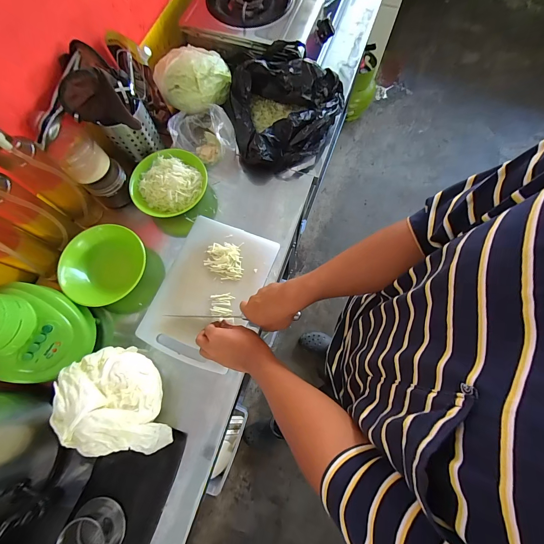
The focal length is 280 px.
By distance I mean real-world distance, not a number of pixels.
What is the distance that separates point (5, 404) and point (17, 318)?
0.142 meters

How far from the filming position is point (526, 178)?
0.857 ft

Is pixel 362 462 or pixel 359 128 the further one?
pixel 359 128

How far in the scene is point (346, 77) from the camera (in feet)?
2.521

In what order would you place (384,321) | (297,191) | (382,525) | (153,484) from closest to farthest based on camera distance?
(382,525) < (384,321) < (153,484) < (297,191)

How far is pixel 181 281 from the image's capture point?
24.13 inches

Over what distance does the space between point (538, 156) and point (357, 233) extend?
1231mm

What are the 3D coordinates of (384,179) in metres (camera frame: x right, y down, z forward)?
(0.627, -0.517, 1.566)

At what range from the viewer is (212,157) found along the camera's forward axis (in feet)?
2.241

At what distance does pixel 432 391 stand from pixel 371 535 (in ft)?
0.408

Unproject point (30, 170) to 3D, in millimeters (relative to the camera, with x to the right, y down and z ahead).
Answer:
(-425, -179, 492)

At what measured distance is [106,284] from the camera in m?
0.573

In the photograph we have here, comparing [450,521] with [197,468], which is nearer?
[450,521]

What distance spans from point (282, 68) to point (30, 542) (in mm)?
1059

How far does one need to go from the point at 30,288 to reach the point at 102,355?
0.193 meters

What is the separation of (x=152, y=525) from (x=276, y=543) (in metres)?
0.905

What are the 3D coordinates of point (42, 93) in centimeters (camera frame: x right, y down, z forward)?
(-42.0, -32.8, 51.4)

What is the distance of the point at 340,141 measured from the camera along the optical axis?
1.584m

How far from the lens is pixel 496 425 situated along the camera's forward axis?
17.1 cm

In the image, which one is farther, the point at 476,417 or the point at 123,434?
the point at 123,434

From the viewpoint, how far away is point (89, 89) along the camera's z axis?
1.645ft

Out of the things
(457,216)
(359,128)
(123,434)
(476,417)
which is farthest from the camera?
(359,128)

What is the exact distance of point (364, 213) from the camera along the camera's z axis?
149.5cm
